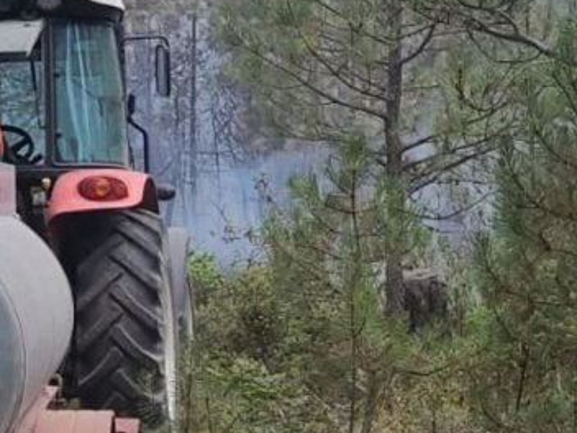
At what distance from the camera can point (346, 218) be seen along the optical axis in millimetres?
5332

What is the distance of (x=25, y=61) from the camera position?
6.53m

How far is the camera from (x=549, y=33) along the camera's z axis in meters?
6.13

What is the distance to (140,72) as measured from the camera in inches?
973

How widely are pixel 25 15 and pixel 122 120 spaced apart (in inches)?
29.3

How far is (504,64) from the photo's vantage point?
5586 millimetres

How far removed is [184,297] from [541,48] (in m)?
3.59

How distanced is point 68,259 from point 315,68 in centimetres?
527

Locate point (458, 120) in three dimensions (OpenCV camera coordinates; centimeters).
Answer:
(105, -59, 887)

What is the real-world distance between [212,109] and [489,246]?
74.1ft

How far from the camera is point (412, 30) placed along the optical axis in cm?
989

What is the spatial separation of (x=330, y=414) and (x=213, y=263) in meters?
9.72

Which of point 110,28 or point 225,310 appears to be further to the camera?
point 225,310

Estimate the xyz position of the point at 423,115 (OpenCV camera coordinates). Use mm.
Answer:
(1205, -900, 12806)

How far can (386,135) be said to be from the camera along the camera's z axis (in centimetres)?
1120

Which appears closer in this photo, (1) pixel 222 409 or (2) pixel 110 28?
(1) pixel 222 409

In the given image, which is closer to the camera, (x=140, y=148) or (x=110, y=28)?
(x=110, y=28)

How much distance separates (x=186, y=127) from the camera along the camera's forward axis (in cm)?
2759

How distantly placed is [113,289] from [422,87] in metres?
5.92

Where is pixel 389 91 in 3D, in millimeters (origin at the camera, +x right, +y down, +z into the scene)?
(786, -980, 11203)

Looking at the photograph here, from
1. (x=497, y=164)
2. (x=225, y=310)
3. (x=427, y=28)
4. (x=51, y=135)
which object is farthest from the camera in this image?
(x=225, y=310)

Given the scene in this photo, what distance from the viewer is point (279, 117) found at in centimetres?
1224

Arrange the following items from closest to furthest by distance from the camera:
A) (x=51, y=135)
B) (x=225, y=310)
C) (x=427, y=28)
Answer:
(x=51, y=135)
(x=427, y=28)
(x=225, y=310)
